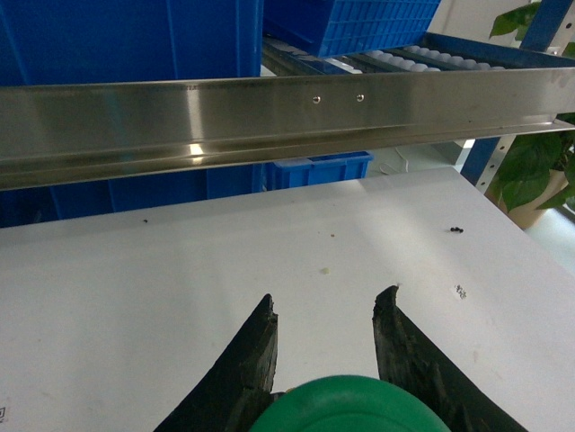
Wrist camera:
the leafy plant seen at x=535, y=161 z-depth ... 51in
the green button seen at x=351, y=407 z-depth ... 3in
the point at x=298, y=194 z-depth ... 21in
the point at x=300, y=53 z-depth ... 22in
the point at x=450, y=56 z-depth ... 30in
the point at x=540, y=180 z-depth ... 51in
